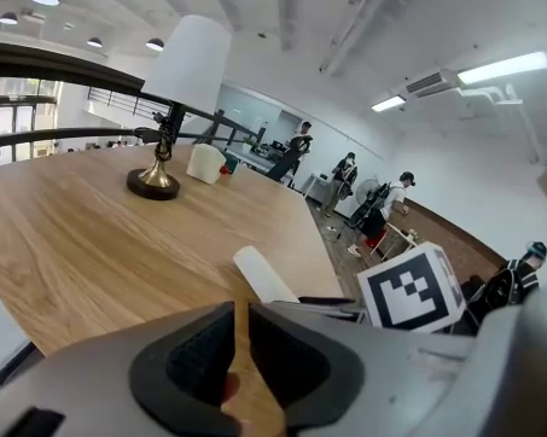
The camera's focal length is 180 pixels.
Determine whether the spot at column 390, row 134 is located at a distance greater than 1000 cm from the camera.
No
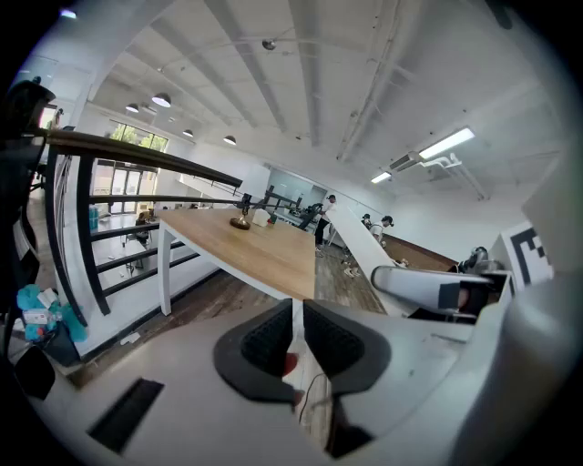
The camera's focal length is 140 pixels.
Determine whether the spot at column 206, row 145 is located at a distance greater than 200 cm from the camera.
Yes
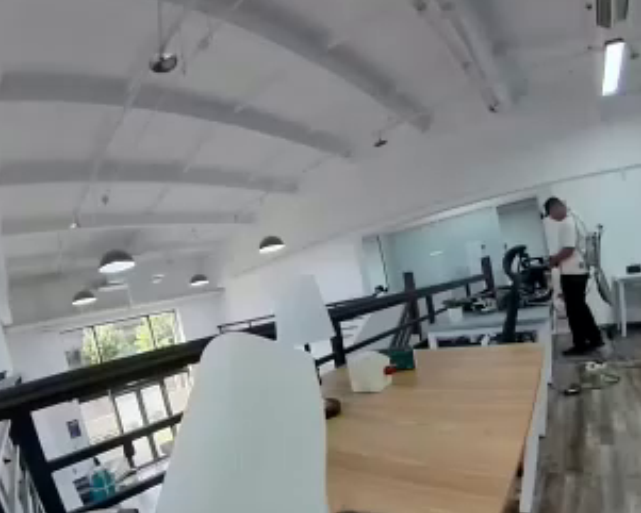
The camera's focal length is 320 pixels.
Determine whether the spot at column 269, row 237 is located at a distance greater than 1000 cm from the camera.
No
